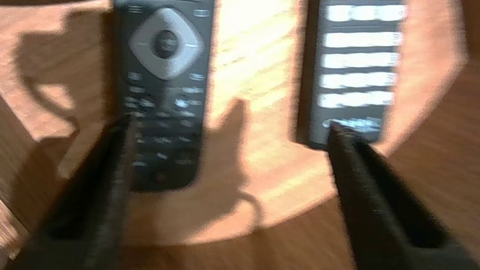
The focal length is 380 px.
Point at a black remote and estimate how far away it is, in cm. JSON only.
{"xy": [165, 72], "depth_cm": 18.2}
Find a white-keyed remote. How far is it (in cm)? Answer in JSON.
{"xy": [356, 37], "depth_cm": 19.3}
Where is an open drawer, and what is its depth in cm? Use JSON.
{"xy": [264, 31], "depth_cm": 20.5}
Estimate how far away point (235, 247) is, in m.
0.237
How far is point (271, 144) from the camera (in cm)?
23.0
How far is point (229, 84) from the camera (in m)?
0.212
